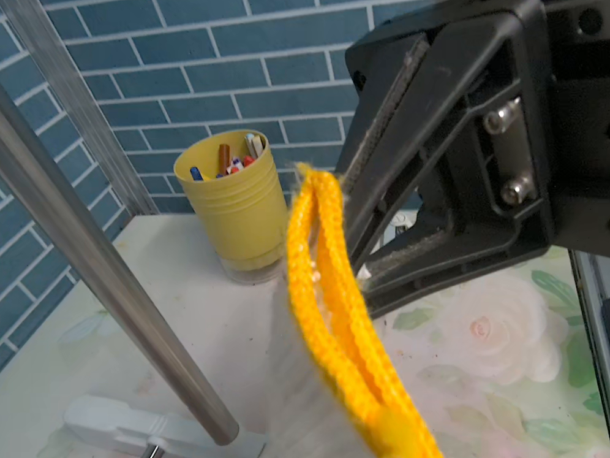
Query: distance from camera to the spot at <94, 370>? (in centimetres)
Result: about 52.0 cm
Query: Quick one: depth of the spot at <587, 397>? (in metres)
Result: about 0.337 m
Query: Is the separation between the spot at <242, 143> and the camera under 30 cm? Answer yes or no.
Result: no
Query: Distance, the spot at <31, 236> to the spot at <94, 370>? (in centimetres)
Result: about 25.4 cm
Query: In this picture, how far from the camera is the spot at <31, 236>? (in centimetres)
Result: about 67.1 cm
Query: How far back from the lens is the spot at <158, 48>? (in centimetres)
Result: about 63.9 cm
